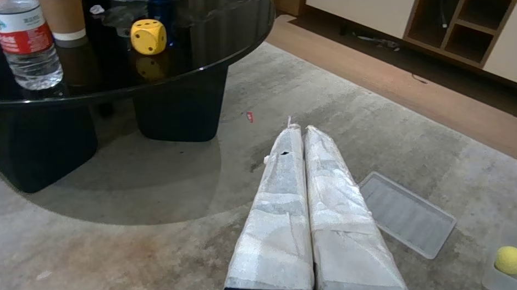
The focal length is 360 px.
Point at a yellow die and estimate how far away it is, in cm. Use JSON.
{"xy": [149, 37], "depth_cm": 63.3}
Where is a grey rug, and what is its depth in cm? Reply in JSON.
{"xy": [103, 250], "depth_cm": 83.0}
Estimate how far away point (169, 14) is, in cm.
82.4
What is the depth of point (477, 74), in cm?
169.4
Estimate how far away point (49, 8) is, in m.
0.64
